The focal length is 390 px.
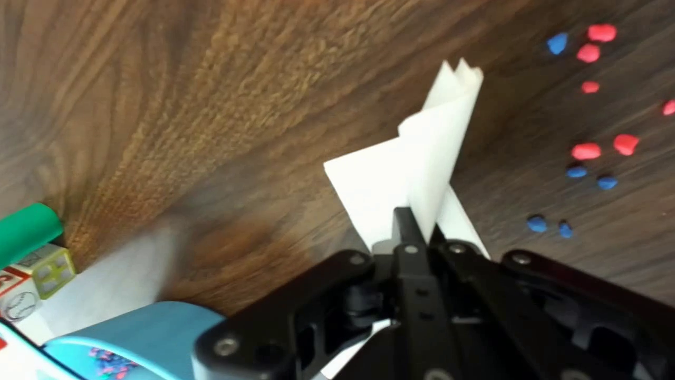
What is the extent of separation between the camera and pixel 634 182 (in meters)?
0.150

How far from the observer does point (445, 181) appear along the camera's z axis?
0.506ft

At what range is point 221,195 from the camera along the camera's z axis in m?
0.223

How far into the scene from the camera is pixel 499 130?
15.7 cm

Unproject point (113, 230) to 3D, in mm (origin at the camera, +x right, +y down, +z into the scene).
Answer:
(-160, 27, 273)

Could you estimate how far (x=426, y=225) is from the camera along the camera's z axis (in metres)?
0.148

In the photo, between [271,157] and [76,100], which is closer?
[271,157]

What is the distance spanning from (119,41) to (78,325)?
295mm

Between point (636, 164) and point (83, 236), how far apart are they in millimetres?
338

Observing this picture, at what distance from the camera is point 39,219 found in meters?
0.267

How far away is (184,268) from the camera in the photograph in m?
0.267

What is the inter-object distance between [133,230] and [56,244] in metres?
0.088

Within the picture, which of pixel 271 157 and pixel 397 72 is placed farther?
pixel 271 157

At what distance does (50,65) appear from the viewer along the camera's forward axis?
21.7cm

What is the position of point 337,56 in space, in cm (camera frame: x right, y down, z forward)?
(-0.1, -5.7, 16.4)

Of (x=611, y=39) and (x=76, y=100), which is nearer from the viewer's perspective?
(x=611, y=39)

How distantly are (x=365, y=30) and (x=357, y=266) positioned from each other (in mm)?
96
